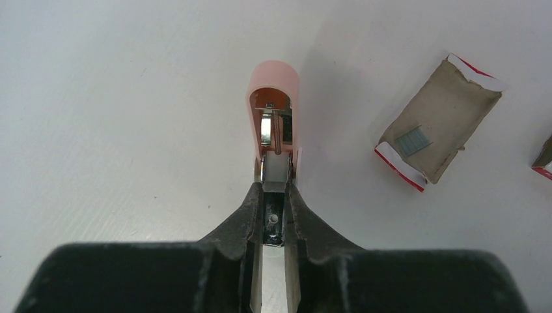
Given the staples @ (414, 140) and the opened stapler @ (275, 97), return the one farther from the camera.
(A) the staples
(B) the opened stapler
(A)
